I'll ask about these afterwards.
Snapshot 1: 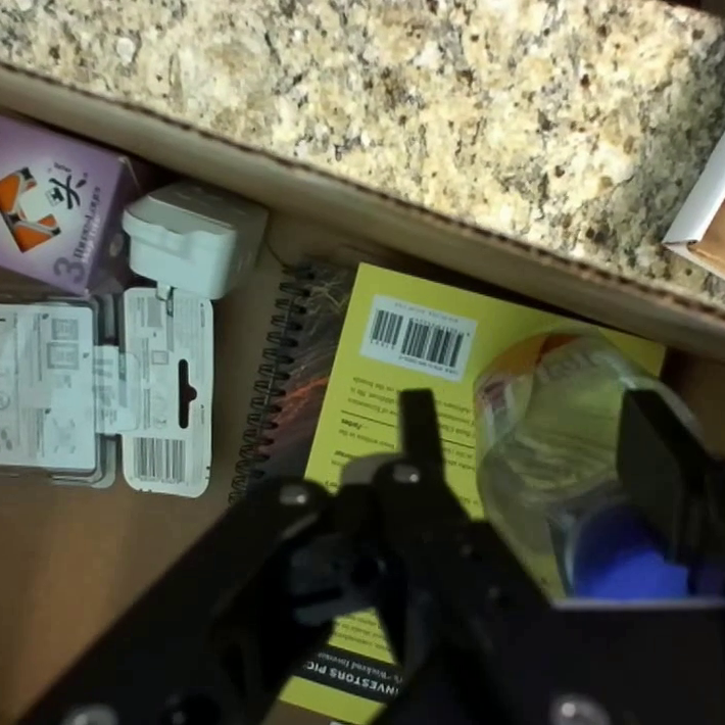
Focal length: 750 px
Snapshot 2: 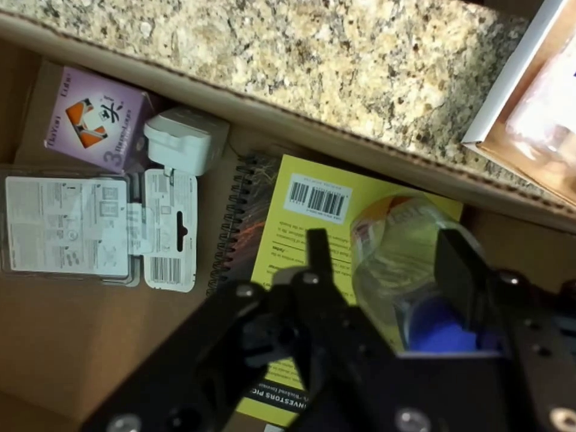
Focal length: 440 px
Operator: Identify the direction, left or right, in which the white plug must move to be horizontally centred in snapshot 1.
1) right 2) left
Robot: 1
